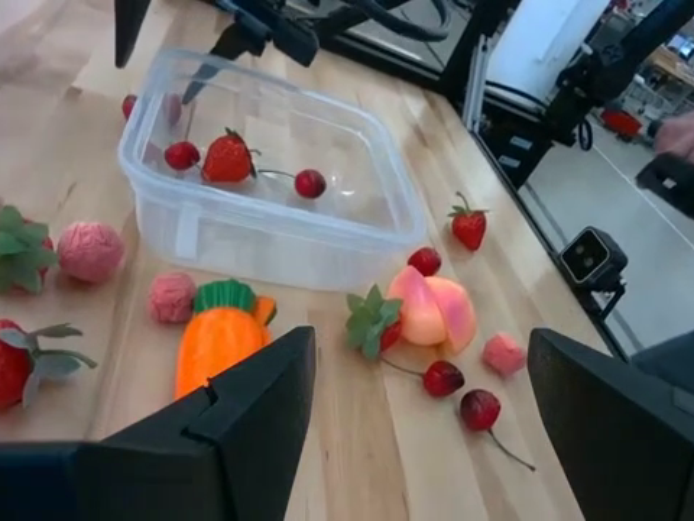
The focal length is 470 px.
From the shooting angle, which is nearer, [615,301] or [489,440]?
[489,440]

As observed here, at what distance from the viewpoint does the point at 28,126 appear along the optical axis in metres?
0.315

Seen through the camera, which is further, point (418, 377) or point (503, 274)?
point (503, 274)

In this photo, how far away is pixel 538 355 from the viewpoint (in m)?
0.098

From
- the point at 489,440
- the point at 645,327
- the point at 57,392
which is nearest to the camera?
the point at 57,392

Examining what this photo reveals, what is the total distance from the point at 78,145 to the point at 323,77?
0.353m

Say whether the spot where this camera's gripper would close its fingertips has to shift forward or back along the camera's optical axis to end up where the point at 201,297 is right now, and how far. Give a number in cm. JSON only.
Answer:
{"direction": "forward", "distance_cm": 13.1}

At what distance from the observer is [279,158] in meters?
0.400

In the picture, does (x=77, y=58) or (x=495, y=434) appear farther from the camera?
(x=77, y=58)

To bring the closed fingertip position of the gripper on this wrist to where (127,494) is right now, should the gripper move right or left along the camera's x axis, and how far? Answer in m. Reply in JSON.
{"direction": "left", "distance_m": 0.037}

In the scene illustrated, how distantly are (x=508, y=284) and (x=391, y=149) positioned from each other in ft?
0.523

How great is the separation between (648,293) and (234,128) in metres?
2.636

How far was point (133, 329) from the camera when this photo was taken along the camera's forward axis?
0.237 m

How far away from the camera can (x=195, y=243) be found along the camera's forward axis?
253 mm

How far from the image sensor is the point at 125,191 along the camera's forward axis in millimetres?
306

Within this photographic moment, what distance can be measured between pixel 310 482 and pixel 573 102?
2.690ft

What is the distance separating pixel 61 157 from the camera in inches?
12.07

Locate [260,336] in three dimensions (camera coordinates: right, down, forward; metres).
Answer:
(-0.040, 0.035, 0.222)

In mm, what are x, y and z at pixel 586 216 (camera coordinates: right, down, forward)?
(1479, -273, 2782)

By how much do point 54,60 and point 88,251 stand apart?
0.239 m

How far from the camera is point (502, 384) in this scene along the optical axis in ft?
1.002

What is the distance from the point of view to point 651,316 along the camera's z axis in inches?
87.97

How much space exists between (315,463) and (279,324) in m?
0.082

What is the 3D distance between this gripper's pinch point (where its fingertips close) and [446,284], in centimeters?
18.9

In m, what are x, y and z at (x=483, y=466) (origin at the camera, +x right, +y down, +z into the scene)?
(0.076, 0.115, 0.254)

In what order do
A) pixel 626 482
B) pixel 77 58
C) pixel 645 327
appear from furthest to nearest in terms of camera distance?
pixel 645 327
pixel 77 58
pixel 626 482

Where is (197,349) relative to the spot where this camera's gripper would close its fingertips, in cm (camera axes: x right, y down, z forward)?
(-8.2, 1.8, 9.6)
